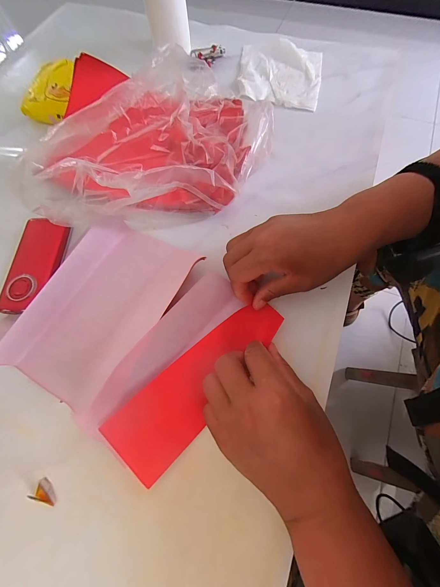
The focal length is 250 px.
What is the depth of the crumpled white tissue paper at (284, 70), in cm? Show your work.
Opposite edges: (239, 64), (321, 79)
Actual size ≈ 13.1 cm
Apparent size = √((321 − 239)² + (79 − 64)²) = 83 px
Distance = focal length × actual size ÷ apparent size = 250 × 13.1 ÷ 83 = 39.5 cm
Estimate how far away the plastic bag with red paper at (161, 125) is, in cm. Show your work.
Opposite edges: (24, 153), (267, 153)
Actual size ≈ 30.1 cm
Apparent size = 267 − 24 = 243 px
Distance = focal length × actual size ÷ apparent size = 250 × 30.1 ÷ 243 = 31.0 cm
